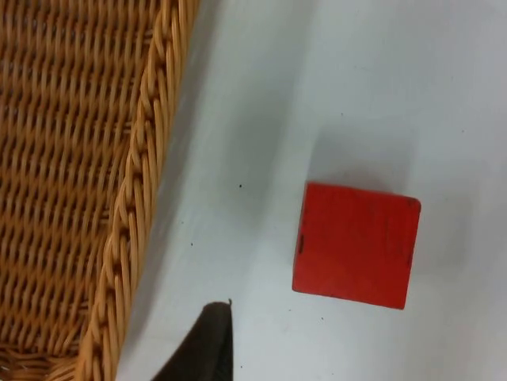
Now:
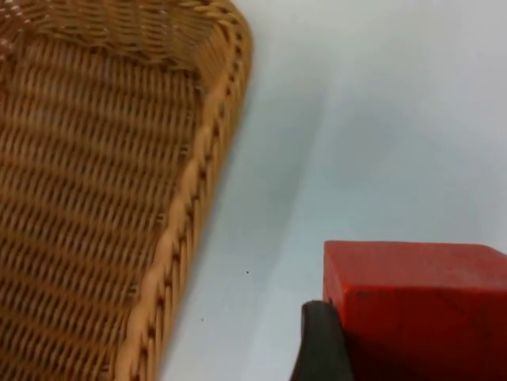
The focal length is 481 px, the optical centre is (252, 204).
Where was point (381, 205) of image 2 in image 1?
[403, 89]
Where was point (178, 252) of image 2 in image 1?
[140, 169]
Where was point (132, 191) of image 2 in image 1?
[91, 97]
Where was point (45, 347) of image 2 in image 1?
[18, 285]
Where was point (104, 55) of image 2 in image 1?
out of view
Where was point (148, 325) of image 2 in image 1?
[114, 260]
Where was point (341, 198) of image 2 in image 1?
[352, 83]
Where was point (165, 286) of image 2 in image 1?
[130, 212]
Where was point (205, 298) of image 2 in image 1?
[194, 219]
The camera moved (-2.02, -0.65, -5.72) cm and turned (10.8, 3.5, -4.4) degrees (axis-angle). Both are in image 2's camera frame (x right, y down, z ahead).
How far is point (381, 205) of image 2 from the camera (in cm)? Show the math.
Same point in image 1: (403, 89)
Lens distortion: small
Without the rotation = (403, 89) rotated by (-10.8, -3.5, 4.4) degrees = (373, 193)
Parallax in y = 193 − 205 = -12 px
Pixels from centre = 193 − 204 = -11 px
Depth = (focal length × move down − pixels from centre × move ahead) / parallax = (481 × (-0.65) − (-11) × (-5.72)) / (-12) = (-312.65 − 62.92) / (-12) = -375.57 / (-12) = 31.3 cm
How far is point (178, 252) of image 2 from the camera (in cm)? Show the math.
Same point in image 1: (140, 169)
Lens distortion: small
Without the rotation = (140, 169) rotated by (-10.8, -3.5, 4.4) degrees = (108, 250)
Parallax in x = 108 − 178 = -70 px
Pixels from centre = 108 − 252 = -144 px
Depth = (focal length × move right − pixels from centre × move ahead) / parallax = (481 × (-2.02) − (-144) × (-5.72)) / (-70) = (-971.62 − 823.68) / (-70) = -1795.3 / (-70) = 25.6 cm
